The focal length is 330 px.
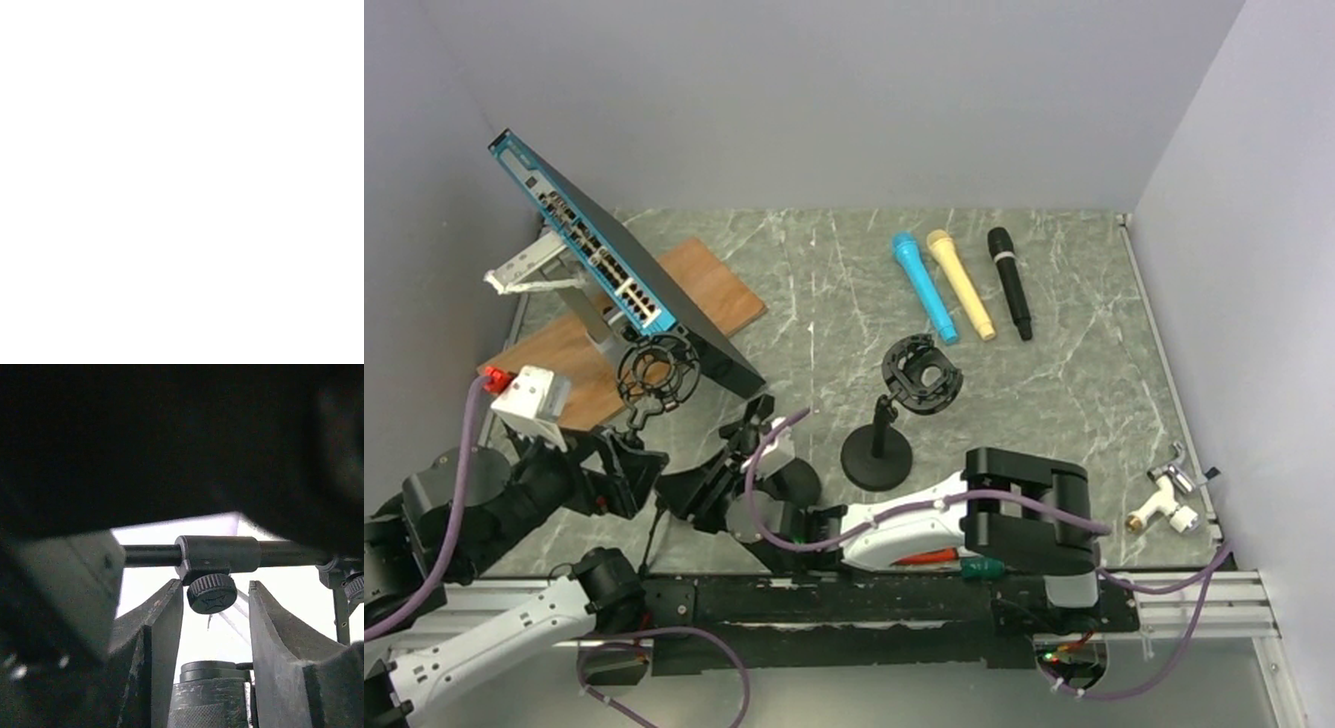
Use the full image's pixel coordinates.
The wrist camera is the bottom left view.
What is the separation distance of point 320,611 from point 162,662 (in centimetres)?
23.1

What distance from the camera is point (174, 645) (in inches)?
4.81

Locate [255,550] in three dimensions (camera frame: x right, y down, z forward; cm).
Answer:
(3.3, 0.2, 14.6)

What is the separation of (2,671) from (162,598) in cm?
8.0

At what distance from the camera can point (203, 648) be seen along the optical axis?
0.568 meters

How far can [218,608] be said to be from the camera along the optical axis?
14.2 cm

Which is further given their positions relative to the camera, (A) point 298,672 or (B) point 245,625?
(B) point 245,625

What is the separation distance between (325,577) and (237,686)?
0.348ft

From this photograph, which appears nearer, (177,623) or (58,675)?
(58,675)

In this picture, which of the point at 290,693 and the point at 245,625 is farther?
the point at 245,625

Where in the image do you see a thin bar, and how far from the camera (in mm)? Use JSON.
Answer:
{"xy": [144, 554], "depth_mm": 136}

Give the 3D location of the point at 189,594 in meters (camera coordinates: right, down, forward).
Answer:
(0.004, 0.020, 0.137)

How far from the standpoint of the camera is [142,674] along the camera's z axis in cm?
8.1

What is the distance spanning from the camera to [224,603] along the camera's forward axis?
0.464ft

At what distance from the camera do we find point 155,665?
92 millimetres

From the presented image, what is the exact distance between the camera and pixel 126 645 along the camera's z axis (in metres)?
0.078

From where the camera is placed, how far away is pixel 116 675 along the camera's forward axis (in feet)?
0.215

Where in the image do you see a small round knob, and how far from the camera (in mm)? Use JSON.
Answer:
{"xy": [211, 594], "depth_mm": 134}

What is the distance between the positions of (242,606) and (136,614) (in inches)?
14.31
